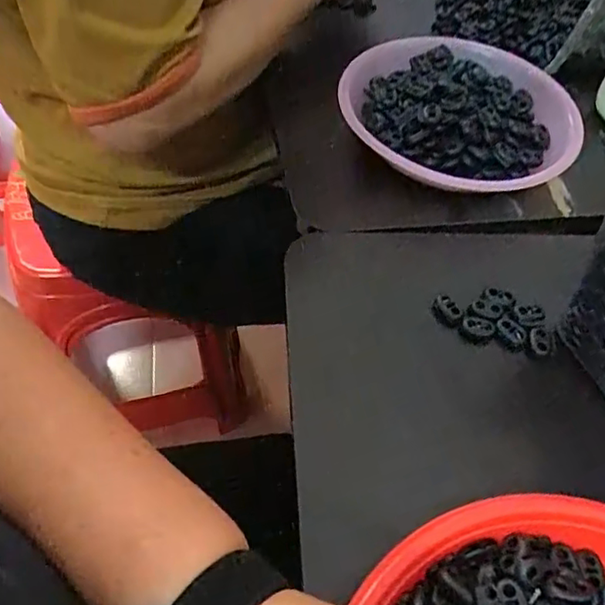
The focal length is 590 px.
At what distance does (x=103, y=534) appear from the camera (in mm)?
219

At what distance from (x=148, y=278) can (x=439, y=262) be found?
1.209 ft

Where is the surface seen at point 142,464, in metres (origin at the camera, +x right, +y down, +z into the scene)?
(-0.065, 0.065, 0.239)

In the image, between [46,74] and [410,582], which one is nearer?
[410,582]

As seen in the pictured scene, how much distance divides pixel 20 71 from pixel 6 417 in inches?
12.65

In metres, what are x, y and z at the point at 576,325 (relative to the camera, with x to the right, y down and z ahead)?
(0.174, 0.014, 0.375)

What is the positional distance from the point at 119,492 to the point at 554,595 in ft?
0.662

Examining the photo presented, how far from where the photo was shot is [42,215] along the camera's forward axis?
2.087ft

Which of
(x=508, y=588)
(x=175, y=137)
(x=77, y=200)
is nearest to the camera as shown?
(x=508, y=588)

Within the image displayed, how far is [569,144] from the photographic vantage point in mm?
469

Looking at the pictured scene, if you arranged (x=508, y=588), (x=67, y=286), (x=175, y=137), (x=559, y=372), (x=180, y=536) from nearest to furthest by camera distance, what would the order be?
(x=180, y=536), (x=508, y=588), (x=559, y=372), (x=175, y=137), (x=67, y=286)

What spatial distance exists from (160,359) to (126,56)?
0.884m

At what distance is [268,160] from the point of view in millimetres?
624

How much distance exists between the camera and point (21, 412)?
0.802 ft

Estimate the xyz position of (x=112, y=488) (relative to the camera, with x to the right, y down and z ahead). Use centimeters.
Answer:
(-7.3, 7.1, 22.8)

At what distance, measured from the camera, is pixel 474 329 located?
39.1cm

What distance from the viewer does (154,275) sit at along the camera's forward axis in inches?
26.97

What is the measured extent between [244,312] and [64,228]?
257mm

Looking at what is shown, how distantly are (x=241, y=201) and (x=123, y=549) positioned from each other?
0.471 metres

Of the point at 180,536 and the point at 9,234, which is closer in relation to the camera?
the point at 180,536

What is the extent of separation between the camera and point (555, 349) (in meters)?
0.385

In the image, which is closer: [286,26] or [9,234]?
[286,26]

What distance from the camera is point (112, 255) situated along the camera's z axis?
653mm
